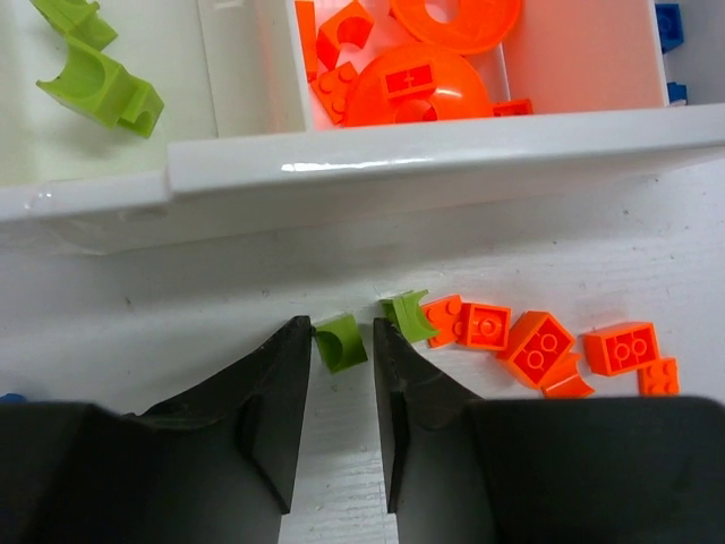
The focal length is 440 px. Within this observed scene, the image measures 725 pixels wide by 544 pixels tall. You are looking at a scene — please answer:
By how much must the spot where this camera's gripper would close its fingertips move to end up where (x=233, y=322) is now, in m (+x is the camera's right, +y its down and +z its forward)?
(-0.039, -0.001, 0.000)

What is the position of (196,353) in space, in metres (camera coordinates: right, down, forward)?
(-0.056, 0.025, 0.147)

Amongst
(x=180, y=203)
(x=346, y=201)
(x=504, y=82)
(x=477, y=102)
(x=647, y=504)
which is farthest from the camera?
(x=504, y=82)

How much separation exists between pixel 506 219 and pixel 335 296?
7.3 centimetres

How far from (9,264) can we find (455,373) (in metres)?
0.153

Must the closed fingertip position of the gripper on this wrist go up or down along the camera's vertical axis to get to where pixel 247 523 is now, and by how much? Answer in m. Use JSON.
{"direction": "down", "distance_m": 0.024}

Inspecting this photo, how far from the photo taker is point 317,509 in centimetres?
15.3

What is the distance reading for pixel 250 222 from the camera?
115mm

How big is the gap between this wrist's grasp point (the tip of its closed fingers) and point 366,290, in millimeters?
17

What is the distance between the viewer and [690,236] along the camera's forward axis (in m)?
0.189

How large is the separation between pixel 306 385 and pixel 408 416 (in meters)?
0.073

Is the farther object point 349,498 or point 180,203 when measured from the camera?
point 349,498

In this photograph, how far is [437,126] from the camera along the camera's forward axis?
0.066 meters

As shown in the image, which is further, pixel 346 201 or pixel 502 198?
pixel 502 198

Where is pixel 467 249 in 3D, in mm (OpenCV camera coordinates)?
(39, -11, 168)

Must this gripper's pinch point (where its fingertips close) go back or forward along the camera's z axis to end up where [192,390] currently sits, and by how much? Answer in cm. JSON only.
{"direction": "back", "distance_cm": 6.3}

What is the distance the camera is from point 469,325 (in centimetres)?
15.8

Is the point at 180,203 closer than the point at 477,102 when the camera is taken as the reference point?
Yes

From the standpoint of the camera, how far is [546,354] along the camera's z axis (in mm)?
160

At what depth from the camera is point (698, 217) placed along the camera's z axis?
0.190 metres

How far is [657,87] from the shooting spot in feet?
0.348

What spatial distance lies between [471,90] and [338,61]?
0.156 feet

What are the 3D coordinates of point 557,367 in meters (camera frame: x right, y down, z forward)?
(0.072, 0.033, 0.165)

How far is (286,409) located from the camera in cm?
9.9

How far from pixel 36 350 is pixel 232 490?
11.4 cm

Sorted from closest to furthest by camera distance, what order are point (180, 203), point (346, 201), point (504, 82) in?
point (180, 203)
point (346, 201)
point (504, 82)

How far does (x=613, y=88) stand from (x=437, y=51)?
5.2 centimetres
